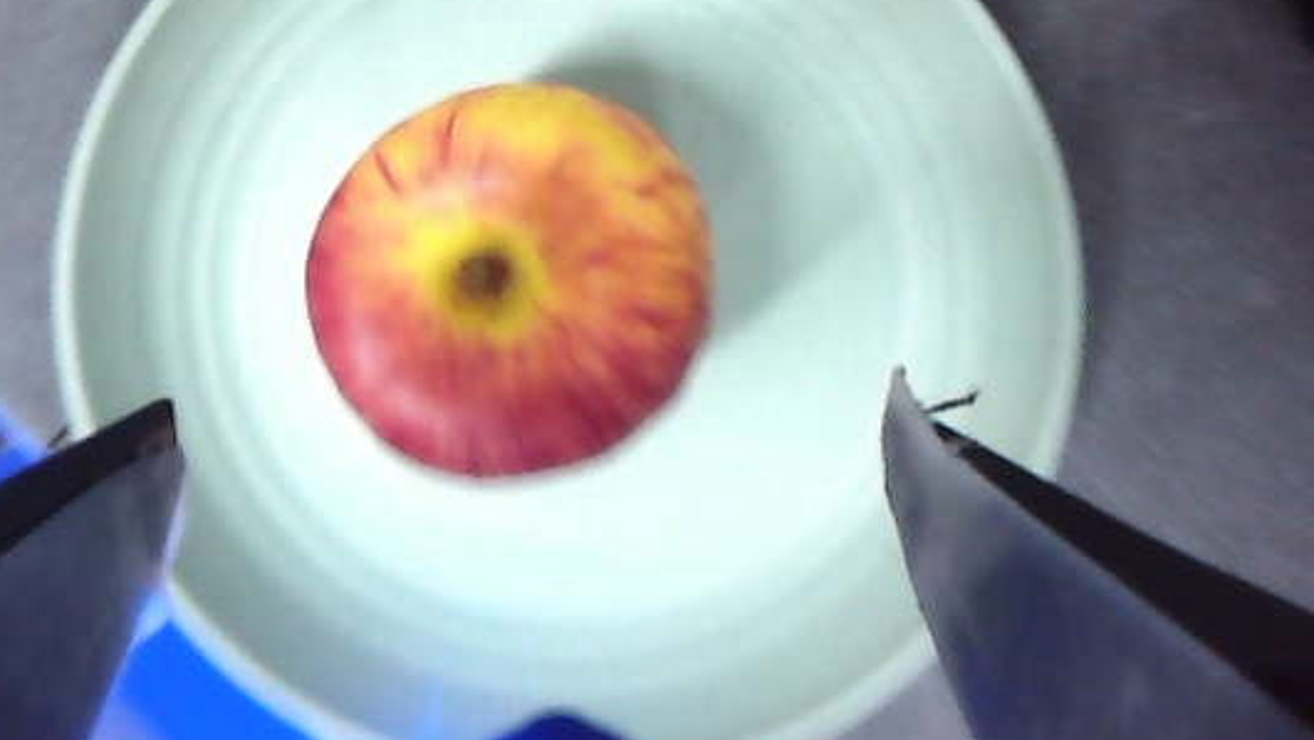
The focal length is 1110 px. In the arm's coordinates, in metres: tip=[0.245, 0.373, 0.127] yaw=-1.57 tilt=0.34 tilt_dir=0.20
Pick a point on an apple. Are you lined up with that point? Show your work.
Apple: pixel (511, 275)
Where the gripper would land: (557, 370)
Offset right in the picture: about -0.008 m
Offset up in the picture: about 0.015 m
Picture right, in the arm's axes = (cos(yaw), sin(yaw)) = (cos(-1.57), sin(-1.57)) = (0.001, -1.000)
Picture up, in the arm's axes = (-sin(yaw), cos(yaw)) = (1.000, 0.001)
Move = offset right * picture right + offset up * picture up = -0.008 * (0.001, -1.000) + 0.015 * (1.000, 0.001) = (0.015, 0.008) m
New position = tip + move = (0.245, 0.373) + (0.015, 0.008) = (0.260, 0.381) m
Distance to move = sqrt(0.015^2 + 0.008^2) = 0.017 m
Lined up (within 0.02 m)? 0.017 < 0.02, so yes
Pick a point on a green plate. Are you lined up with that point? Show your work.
Green plate: pixel (226, 196)
Where the gripper would land: (557, 370)
Offset right in the picture: about -0.074 m
Offset up in the picture: about 0.025 m
Picture right, in the arm's axes = (cos(yaw), sin(yaw)) = (cos(-1.57), sin(-1.57)) = (0.001, -1.000)
Picture up, in the arm's axes = (-sin(yaw), cos(yaw)) = (1.000, 0.001)
Move = offset right * picture right + offset up * picture up = -0.074 * (0.001, -1.000) + 0.025 * (1.000, 0.001) = (0.025, 0.074) m
New position = tip + move = (0.245, 0.373) + (0.025, 0.074) = (0.270, 0.447) m
Distance to move = sqrt(0.025^2 + 0.074^2) = 0.078 m
Lined up (within 0.02 m)? 0.078 >= 0.02, so no
